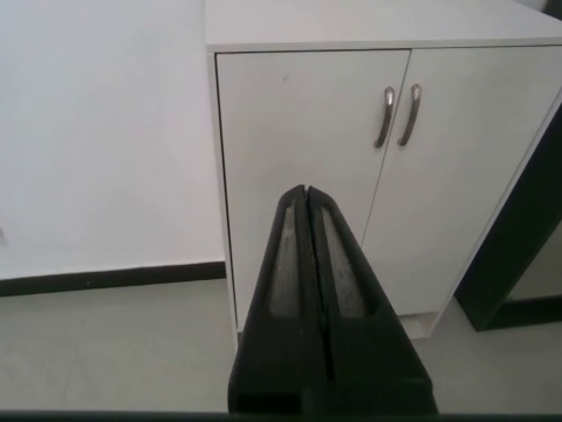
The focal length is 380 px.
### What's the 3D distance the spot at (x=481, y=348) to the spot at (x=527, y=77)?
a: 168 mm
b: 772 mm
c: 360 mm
b

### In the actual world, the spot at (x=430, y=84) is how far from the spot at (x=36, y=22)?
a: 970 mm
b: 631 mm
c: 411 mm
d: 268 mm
b

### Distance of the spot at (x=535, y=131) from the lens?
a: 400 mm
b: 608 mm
b

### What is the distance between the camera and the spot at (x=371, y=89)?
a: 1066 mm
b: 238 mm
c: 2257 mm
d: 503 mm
d

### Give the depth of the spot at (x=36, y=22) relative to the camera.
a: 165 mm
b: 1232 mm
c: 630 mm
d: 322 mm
c

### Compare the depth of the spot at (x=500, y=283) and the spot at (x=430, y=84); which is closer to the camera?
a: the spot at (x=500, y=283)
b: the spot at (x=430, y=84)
b

